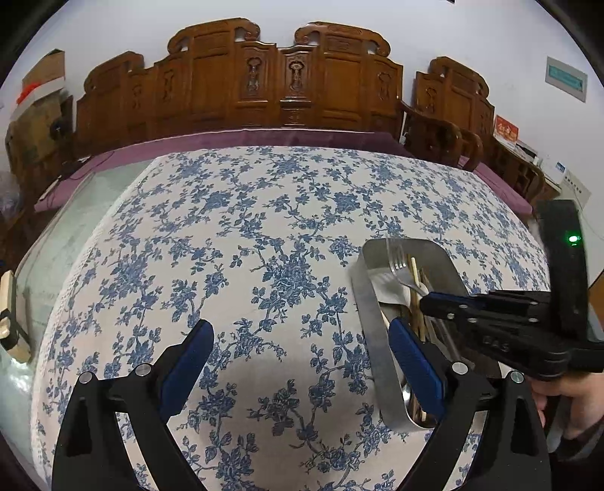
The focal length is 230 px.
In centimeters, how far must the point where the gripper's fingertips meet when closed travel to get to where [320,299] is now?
13.7

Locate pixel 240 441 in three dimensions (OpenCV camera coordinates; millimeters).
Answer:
(-54, 163, 153)

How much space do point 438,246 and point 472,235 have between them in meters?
0.209

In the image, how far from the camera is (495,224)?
42.4 centimetres

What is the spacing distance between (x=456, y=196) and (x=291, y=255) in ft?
1.556

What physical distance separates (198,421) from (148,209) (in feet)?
1.226

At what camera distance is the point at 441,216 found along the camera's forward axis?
41.0 centimetres

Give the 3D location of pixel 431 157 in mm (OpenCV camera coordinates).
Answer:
(554, -424, 813)

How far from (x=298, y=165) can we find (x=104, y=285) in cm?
45.3

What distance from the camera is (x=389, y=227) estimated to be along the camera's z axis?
36.6 cm

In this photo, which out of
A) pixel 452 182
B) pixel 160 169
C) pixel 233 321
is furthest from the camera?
pixel 452 182

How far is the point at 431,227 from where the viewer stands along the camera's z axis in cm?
37.9

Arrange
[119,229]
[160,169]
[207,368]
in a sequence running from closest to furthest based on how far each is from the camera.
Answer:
[207,368] < [119,229] < [160,169]

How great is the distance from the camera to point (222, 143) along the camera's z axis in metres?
0.887

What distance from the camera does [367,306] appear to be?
230mm

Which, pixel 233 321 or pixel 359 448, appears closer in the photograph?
pixel 359 448

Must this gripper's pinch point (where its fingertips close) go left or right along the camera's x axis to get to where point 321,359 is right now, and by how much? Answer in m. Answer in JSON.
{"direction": "right", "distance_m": 0.020}

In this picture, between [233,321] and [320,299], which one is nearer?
[233,321]

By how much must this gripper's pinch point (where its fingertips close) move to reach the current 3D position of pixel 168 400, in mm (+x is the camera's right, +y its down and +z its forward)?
(-48, 17, -68)

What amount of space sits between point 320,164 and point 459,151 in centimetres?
59.5

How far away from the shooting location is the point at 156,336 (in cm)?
21.1

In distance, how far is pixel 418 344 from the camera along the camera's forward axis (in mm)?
89

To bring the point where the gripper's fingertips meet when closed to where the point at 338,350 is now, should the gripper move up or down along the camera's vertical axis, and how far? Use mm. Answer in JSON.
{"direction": "down", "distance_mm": 61}

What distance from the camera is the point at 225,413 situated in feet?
0.557

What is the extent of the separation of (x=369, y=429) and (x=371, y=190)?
414 mm

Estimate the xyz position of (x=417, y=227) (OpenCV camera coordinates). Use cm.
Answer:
(20.5, -5.2, 37.3)

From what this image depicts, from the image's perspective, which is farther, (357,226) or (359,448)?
(357,226)
